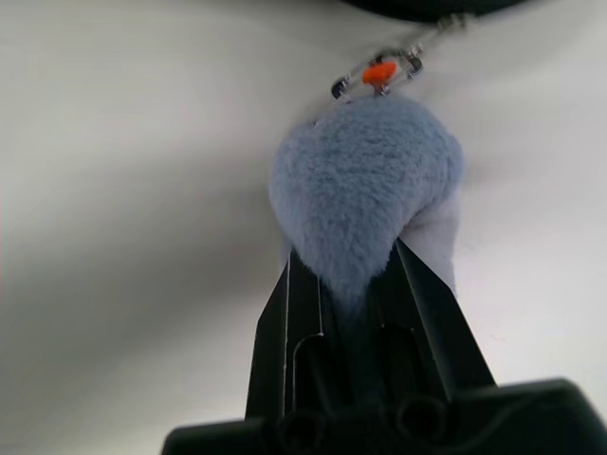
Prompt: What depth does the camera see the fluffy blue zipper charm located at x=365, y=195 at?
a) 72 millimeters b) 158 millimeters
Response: a

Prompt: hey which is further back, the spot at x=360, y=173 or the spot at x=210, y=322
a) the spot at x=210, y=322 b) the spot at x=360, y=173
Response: a

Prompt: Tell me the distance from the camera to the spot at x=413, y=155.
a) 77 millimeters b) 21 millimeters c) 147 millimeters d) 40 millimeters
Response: a

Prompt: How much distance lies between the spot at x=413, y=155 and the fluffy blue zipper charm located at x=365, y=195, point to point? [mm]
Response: 15 millimeters

